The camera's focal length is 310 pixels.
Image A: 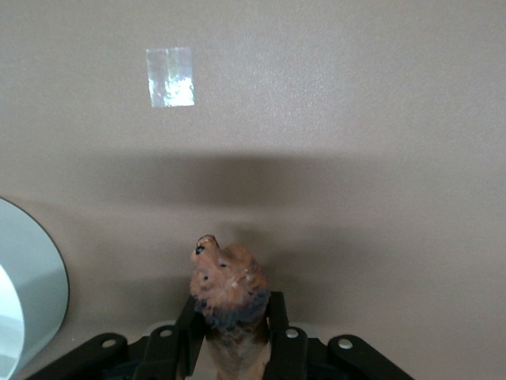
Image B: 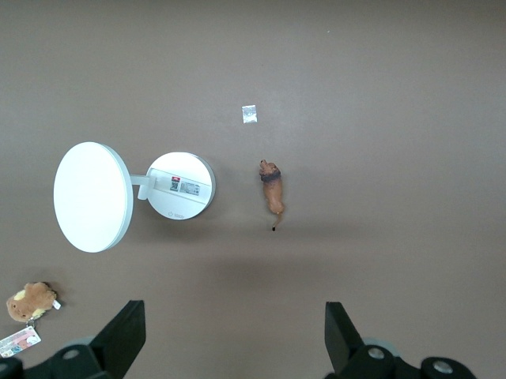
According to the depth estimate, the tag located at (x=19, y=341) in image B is 59.2 centimetres from the camera.
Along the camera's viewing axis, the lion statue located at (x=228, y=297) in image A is 14.0 centimetres out.
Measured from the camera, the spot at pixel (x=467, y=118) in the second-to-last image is 16.6 centimetres away.
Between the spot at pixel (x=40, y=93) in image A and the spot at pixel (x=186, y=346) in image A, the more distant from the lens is the spot at pixel (x=40, y=93) in image A.
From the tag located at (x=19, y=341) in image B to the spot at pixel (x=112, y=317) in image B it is 18.9 centimetres.
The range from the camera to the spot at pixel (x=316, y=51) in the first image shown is 15.9 centimetres.
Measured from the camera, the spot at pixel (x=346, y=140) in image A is 16.8 centimetres away.
